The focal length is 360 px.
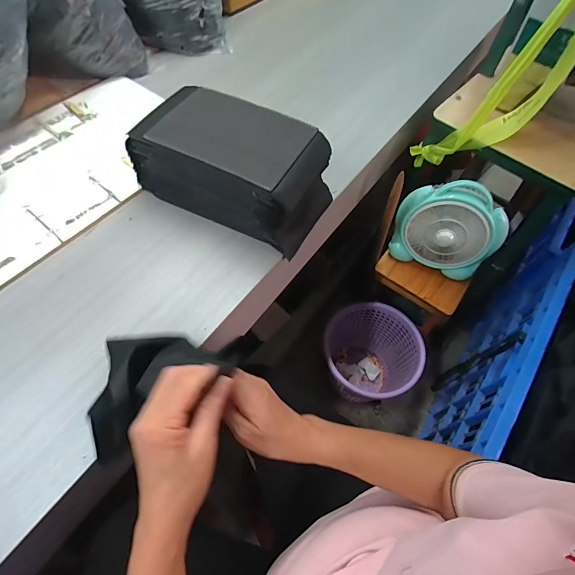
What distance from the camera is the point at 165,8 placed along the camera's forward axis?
784 millimetres

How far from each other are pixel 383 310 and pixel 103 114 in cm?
84.4

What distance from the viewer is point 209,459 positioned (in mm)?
303

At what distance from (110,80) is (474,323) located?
130.1cm

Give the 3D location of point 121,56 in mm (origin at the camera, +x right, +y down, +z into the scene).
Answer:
(-351, -489, 765)

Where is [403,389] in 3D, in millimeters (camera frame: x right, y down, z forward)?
(319, 280, 993)

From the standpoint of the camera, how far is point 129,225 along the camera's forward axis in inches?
23.46

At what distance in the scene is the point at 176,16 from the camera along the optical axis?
2.612ft

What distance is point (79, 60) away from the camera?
0.73 metres

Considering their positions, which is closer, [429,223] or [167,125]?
[167,125]

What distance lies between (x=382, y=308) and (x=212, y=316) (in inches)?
25.62

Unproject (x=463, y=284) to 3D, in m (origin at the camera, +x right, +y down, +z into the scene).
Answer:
(0.450, -0.007, 0.921)

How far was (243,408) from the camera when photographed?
1.165 ft

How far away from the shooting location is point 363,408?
1167mm

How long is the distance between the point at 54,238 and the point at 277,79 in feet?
1.92

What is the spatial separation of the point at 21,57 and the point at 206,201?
41.3 cm

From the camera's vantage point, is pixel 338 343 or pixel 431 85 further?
pixel 338 343

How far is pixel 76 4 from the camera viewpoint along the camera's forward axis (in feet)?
2.15

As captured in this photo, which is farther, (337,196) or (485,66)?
(485,66)

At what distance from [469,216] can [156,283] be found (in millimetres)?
682

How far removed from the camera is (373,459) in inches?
15.67

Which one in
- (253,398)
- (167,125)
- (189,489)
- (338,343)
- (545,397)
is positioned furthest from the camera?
(338,343)

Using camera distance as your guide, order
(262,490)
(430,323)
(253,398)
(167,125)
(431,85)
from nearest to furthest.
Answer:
(253,398) < (167,125) < (431,85) < (262,490) < (430,323)
